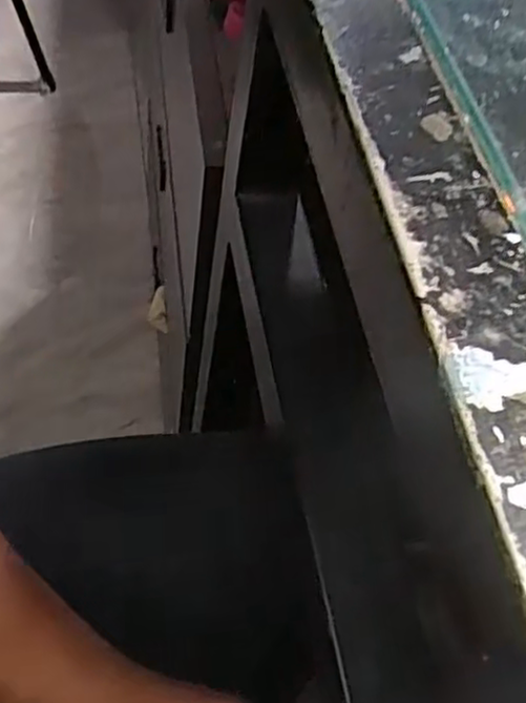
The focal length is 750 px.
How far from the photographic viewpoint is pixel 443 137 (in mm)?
207

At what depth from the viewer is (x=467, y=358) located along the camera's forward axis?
16.4 centimetres

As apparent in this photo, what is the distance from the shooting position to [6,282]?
1.185m

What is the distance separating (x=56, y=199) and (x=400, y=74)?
1118mm

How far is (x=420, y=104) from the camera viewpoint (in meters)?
0.214

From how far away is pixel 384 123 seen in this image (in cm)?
20.5

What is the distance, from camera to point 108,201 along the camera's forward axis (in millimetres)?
1262

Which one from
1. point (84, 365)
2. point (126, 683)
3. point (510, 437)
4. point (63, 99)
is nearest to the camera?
point (510, 437)

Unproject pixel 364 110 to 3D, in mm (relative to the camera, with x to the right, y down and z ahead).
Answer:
(27, -64, 206)

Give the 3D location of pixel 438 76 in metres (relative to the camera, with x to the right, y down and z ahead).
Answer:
(0.049, -0.078, 0.221)

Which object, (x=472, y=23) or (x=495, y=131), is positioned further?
(x=472, y=23)

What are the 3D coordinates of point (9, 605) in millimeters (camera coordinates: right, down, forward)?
(-100, 101, 286)

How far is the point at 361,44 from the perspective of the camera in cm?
22.2

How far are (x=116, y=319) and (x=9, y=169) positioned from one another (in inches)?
14.53

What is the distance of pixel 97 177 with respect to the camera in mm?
1250

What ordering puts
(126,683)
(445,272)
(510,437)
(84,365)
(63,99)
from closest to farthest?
(510,437) → (445,272) → (126,683) → (84,365) → (63,99)

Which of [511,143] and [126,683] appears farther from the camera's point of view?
[126,683]

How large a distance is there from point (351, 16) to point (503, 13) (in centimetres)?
4.9

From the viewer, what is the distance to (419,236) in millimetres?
184

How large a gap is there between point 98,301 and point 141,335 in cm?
14.2

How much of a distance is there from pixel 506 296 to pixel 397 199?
3.7cm

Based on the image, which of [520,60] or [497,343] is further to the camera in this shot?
[520,60]
